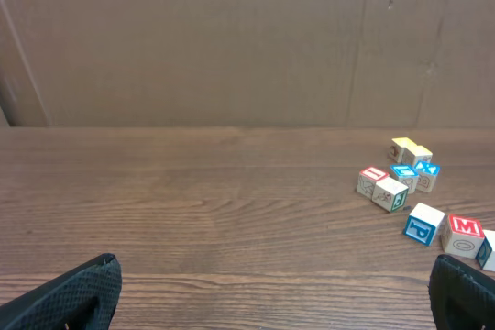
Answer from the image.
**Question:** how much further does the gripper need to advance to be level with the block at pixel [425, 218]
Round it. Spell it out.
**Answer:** eight inches

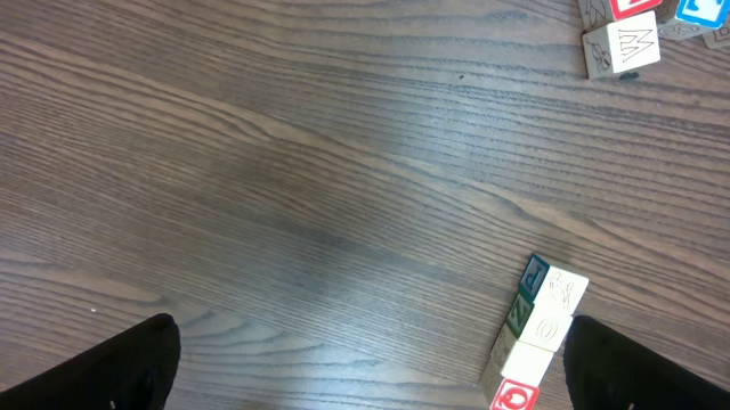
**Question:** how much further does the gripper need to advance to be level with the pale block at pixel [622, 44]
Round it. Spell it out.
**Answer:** seven inches

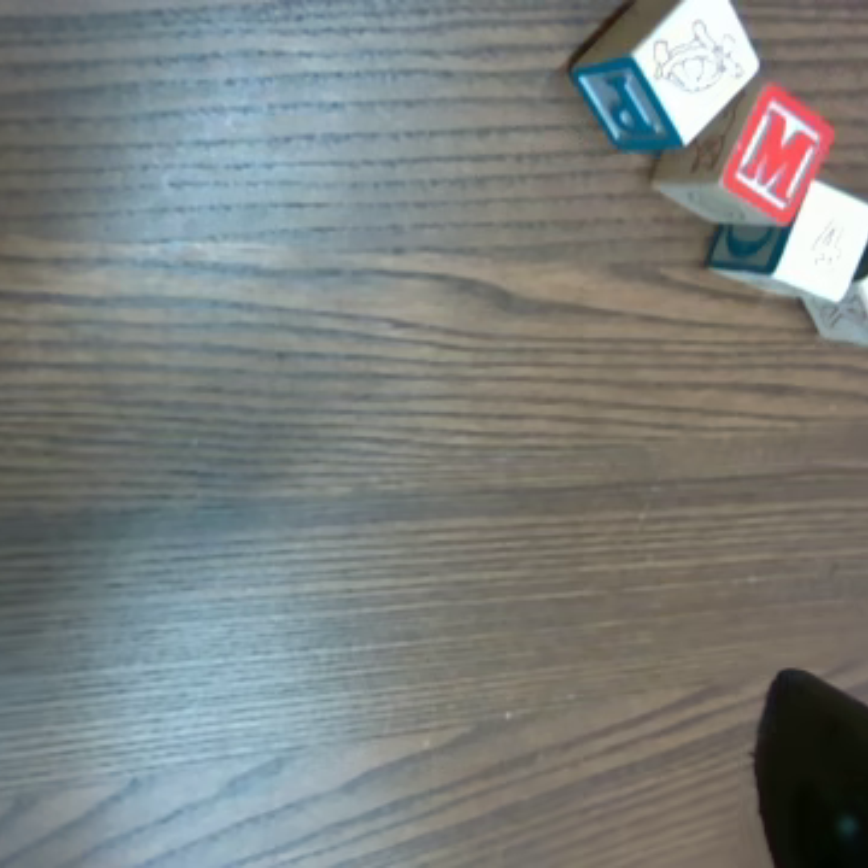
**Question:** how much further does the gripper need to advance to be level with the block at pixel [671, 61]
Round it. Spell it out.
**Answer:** six inches

